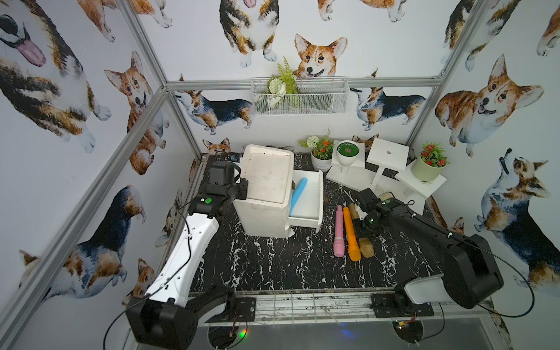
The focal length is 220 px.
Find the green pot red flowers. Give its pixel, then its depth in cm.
(426, 168), 84.5 cm
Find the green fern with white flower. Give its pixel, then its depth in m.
(277, 89), 0.835 m
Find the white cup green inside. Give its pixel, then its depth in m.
(347, 151), 0.925 m
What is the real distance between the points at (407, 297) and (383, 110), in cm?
81.4
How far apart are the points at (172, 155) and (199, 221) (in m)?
0.48
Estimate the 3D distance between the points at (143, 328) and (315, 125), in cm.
99.1
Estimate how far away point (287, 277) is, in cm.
82.7
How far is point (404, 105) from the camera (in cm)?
106.1
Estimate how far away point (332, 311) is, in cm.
75.5
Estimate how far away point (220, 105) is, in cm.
104.5
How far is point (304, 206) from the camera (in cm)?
92.4
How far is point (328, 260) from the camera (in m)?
0.86
